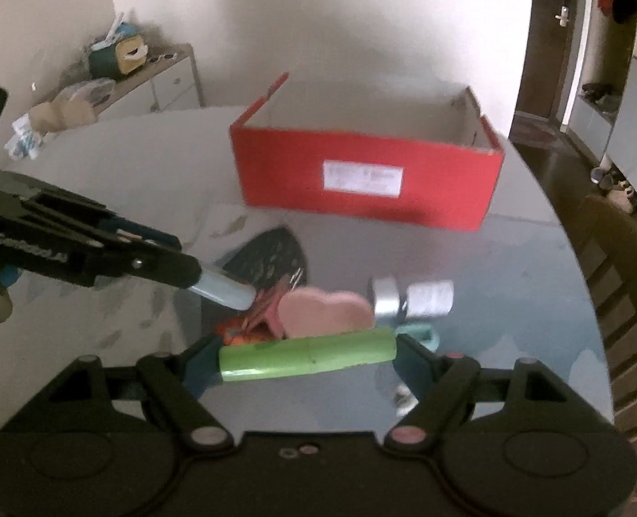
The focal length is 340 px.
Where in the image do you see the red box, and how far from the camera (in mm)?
[367,177], 321 mm

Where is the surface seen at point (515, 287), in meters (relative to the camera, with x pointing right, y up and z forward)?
(0.194, -0.028, 0.291)

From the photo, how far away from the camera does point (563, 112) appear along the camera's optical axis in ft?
6.743

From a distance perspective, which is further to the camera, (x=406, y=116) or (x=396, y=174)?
(x=406, y=116)

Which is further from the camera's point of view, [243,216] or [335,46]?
[335,46]

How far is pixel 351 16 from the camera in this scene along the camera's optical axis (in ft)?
3.030

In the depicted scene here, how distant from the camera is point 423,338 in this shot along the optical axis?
248mm

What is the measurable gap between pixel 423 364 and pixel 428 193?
240 millimetres

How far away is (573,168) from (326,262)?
7.871 ft

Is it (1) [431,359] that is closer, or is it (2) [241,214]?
(1) [431,359]

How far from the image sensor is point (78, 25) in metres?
0.759

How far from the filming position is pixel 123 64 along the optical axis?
83.4 centimetres

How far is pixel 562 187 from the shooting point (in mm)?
1656

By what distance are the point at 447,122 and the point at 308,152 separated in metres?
0.259

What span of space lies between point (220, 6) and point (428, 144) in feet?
3.715

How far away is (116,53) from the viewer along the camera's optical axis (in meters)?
0.790

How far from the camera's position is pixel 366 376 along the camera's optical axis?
9.60 inches

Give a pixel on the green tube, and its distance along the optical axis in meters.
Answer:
(306,353), 0.141 meters

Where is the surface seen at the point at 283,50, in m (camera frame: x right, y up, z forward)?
(-0.120, 0.751, 1.048)
